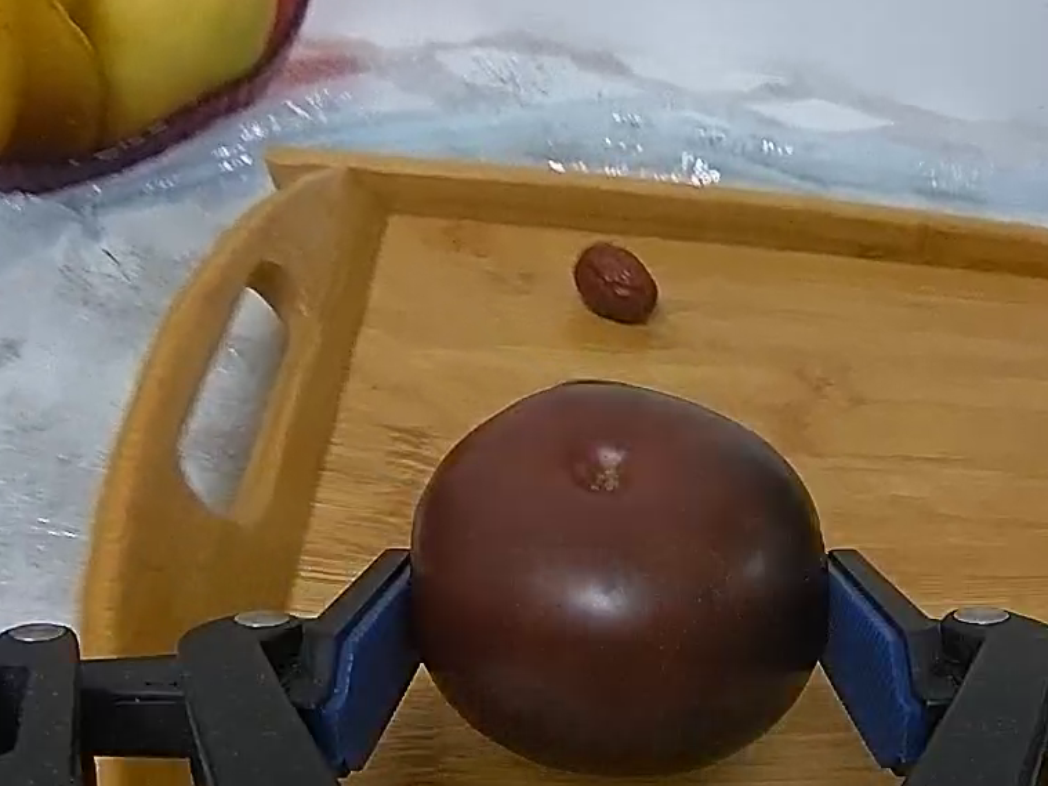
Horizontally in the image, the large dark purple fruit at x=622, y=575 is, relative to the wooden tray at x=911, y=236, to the left.
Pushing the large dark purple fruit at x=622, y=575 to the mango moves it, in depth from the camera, farther
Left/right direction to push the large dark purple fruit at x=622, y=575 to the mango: left.
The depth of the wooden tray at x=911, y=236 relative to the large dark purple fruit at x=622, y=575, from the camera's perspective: farther.
